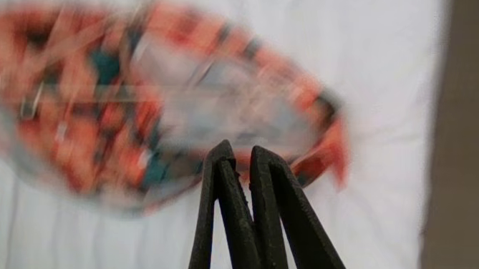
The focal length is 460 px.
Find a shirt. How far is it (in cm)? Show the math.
Position in the image: (75, 105)
Opposite edges: (140, 5), (146, 212)
Span in the image = sqrt((146 - 140)**2 + (212 - 5)**2) = 207 px
Real span ~ 28.2 cm
Distance from the camera = focal length * real span / span in the image = 460 * 28.2 / 207 = 62.7 cm
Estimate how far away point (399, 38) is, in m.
0.623
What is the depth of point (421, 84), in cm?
63.1
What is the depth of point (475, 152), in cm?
118.3
